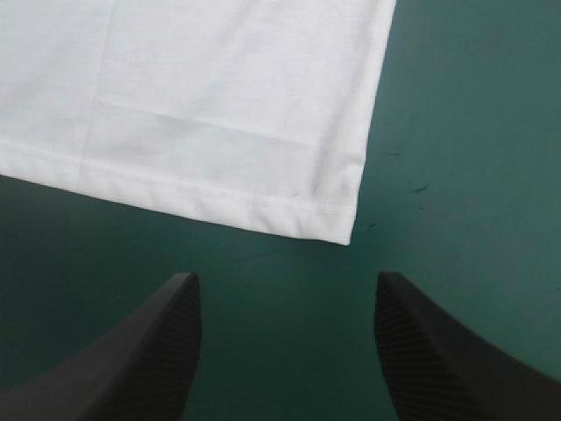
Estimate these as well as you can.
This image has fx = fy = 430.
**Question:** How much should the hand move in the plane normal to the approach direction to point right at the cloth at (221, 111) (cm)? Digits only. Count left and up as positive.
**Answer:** [3.5, 2.8]

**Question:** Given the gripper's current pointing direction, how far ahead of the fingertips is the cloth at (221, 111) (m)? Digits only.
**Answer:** 0.143

